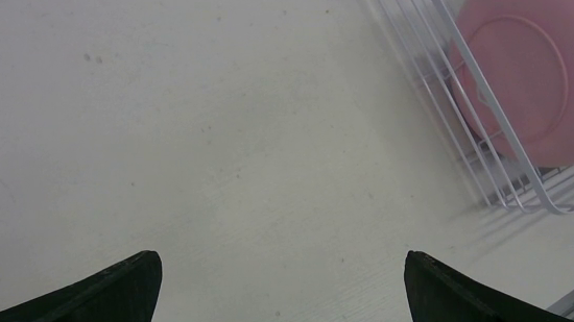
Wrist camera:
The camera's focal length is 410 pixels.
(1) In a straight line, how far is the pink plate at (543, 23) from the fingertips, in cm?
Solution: 31.8cm
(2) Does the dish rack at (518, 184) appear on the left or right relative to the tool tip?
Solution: right
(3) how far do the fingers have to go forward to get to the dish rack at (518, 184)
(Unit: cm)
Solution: 25.3cm
